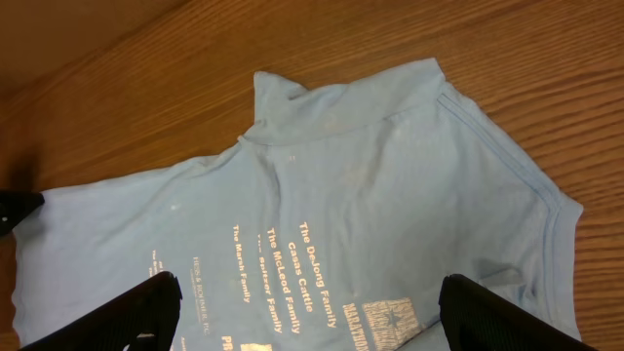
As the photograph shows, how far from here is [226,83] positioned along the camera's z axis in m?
0.390

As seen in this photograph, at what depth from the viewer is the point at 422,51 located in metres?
0.321

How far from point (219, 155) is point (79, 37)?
0.898ft

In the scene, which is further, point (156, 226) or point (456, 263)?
point (156, 226)

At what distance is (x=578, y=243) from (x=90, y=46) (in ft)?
2.076

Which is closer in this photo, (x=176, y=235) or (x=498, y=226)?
(x=498, y=226)

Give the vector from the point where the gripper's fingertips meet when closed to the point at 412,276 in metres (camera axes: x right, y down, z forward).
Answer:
(0.100, 0.064, 0.210)

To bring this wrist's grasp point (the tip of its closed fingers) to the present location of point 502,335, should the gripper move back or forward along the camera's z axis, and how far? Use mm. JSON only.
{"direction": "back", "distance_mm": 29}

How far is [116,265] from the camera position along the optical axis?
418mm

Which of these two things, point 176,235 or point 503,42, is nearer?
point 503,42

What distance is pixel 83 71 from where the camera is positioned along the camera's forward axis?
47.0 centimetres

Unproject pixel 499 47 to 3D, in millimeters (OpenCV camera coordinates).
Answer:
(182, -121, 299)

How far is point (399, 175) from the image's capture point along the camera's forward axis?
318 mm

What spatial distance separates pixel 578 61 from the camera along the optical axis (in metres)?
0.279

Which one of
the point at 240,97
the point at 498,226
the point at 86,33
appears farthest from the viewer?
the point at 86,33

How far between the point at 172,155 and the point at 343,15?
0.885 feet

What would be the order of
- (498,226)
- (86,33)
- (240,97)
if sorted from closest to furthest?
1. (498,226)
2. (240,97)
3. (86,33)

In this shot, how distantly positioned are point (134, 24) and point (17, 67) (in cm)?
19.3

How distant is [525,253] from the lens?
0.278 m

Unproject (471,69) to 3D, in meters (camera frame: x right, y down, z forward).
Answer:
(0.158, -0.102, 0.305)

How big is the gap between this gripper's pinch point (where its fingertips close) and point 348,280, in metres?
0.244

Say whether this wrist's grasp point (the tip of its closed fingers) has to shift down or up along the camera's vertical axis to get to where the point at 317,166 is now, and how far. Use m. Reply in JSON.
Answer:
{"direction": "up", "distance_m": 0.044}

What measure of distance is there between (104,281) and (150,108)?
0.790 feet

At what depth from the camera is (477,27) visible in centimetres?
30.7

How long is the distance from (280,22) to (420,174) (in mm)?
239

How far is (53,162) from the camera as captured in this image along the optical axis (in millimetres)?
473

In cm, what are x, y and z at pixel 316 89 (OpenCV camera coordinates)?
(0.8, -9.5, 35.3)
